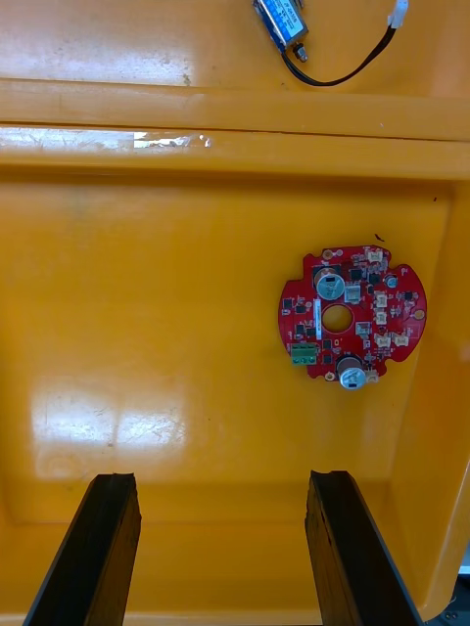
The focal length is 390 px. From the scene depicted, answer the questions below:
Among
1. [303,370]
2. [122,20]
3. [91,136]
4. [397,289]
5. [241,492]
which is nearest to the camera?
[91,136]

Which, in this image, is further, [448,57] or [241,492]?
[241,492]

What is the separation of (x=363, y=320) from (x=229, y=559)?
0.685 feet

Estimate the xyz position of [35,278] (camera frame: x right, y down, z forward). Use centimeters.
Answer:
(-11.8, -1.6, 23.8)

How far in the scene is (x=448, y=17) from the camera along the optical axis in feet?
0.648

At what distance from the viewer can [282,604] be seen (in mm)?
266

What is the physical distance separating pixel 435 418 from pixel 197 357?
0.159 m

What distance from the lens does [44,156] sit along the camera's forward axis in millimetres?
156

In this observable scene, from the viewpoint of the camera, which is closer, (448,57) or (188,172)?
(188,172)

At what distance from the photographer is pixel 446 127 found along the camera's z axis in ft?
0.510

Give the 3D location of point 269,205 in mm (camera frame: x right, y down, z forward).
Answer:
(26, -58, 227)

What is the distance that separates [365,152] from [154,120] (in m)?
0.087

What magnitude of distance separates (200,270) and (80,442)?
15.8 centimetres

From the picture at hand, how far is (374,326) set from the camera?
241 millimetres

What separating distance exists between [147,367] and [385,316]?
0.158 metres

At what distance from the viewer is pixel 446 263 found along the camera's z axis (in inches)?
9.25

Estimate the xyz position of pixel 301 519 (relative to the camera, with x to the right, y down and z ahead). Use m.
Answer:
(0.062, 0.177, 0.312)

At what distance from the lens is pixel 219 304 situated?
0.812 ft

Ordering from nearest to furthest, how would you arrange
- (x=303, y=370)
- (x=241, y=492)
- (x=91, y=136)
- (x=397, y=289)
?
(x=91, y=136) < (x=397, y=289) < (x=303, y=370) < (x=241, y=492)

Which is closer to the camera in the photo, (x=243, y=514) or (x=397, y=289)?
(x=397, y=289)

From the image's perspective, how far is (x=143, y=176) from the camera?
0.721ft

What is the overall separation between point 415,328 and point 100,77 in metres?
0.233

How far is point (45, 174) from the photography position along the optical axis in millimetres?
215
